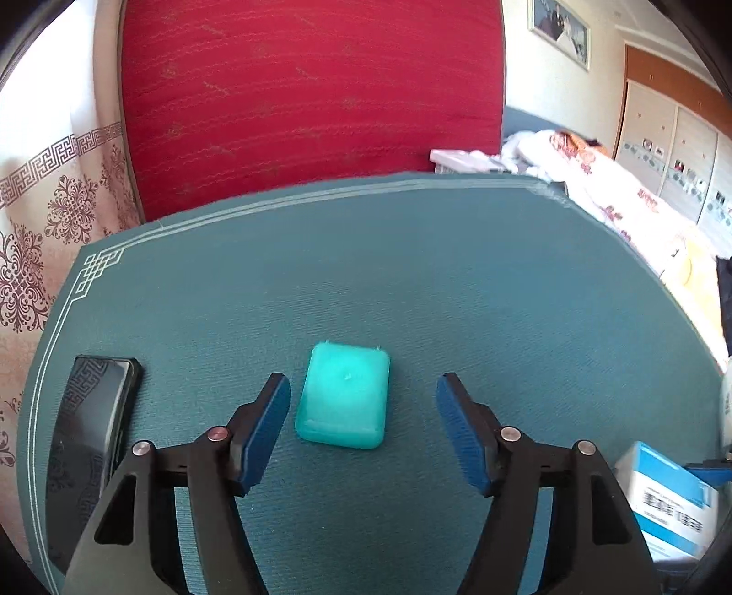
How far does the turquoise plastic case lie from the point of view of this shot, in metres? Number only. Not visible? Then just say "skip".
0.116
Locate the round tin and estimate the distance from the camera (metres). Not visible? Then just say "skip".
skip
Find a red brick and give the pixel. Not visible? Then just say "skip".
skip
